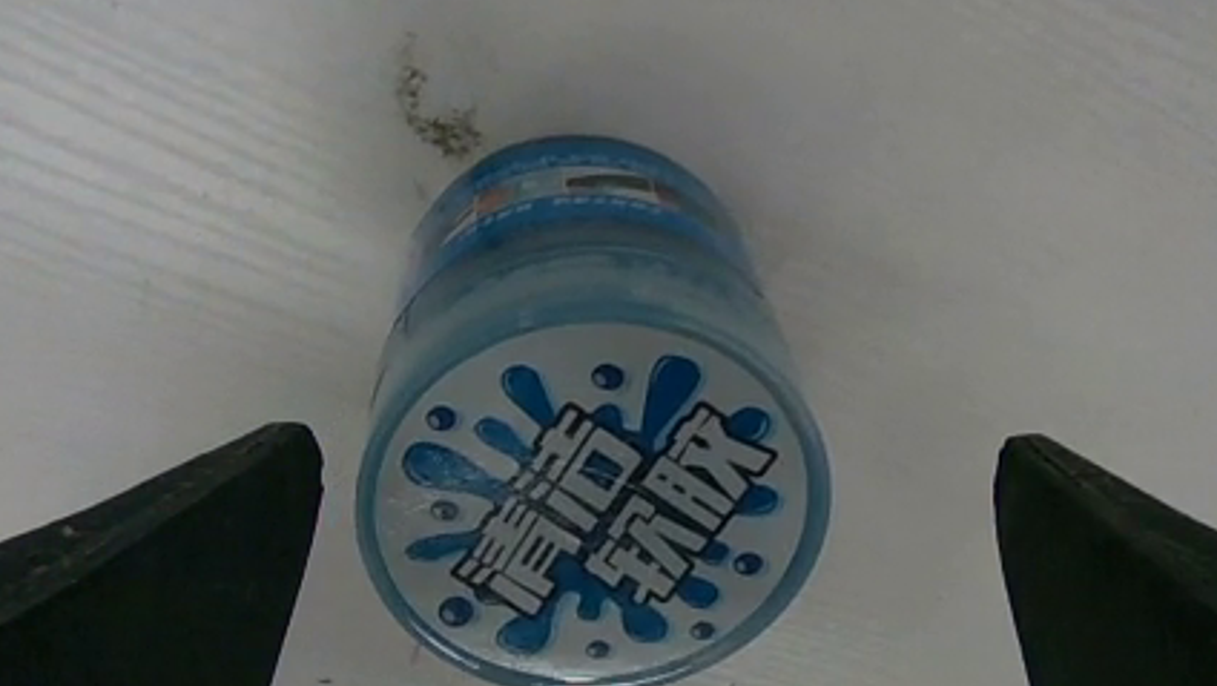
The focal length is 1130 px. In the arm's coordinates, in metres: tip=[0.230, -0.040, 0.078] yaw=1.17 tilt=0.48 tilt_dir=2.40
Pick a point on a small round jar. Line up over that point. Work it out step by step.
Small round jar: pixel (592, 492)
Spot straight below the gripper: (650, 449)
Offset right in the image: about -0.008 m
Offset up in the image: about -0.004 m
Image right, in the arm's axes = (cos(yaw), sin(yaw)) = (cos(1.17), sin(1.17)) = (0.390, 0.921)
Image up, in the arm's axes = (-sin(yaw), cos(yaw)) = (-0.921, 0.390)
Move = offset right * image right + offset up * image up = -0.008 * (0.390, 0.921) + (-0.004) * (-0.921, 0.390) = (0.001, -0.009) m
New position = tip + move = (0.230, -0.040) + (0.001, -0.009) = (0.231, -0.049) m
Distance to move = sqrt(0.001^2 + (-0.009)^2) = 0.009 m
Lined up already (within 0.02 m)? 0.009 < 0.02, so yes
